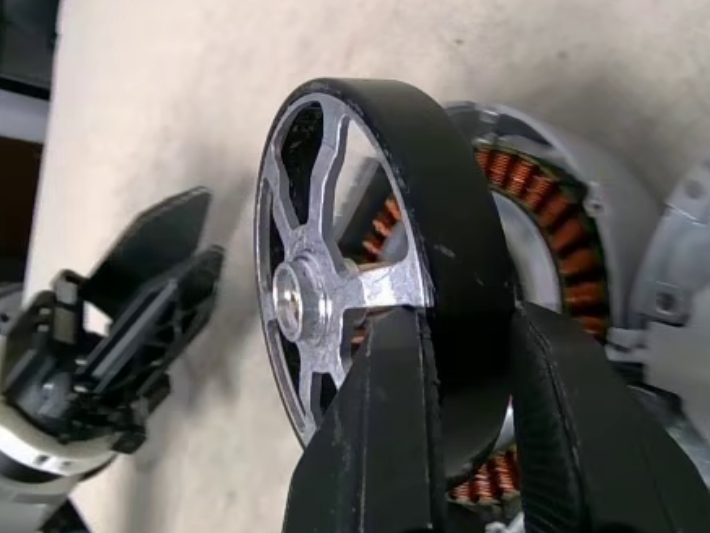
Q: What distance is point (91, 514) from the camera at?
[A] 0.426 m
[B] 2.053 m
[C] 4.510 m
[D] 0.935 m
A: [A] 0.426 m
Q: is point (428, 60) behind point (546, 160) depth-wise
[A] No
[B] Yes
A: [B] Yes
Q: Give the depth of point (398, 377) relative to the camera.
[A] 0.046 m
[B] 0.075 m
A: [B] 0.075 m
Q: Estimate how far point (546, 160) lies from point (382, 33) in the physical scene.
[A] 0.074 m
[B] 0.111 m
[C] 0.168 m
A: [B] 0.111 m
